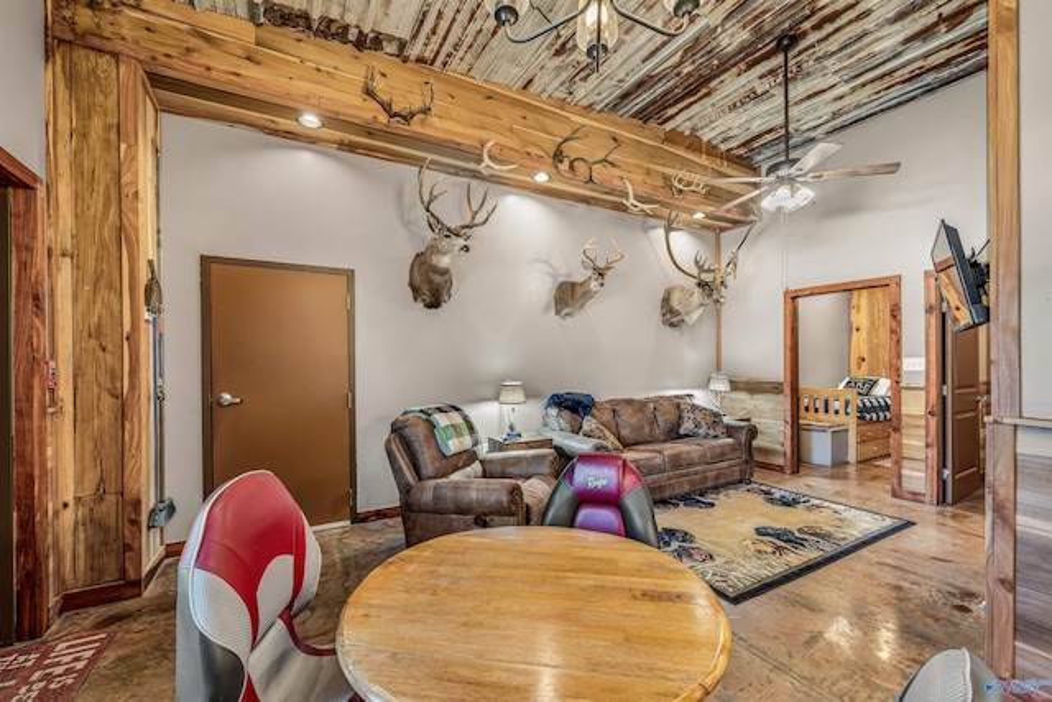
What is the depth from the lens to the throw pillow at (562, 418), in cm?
450.4
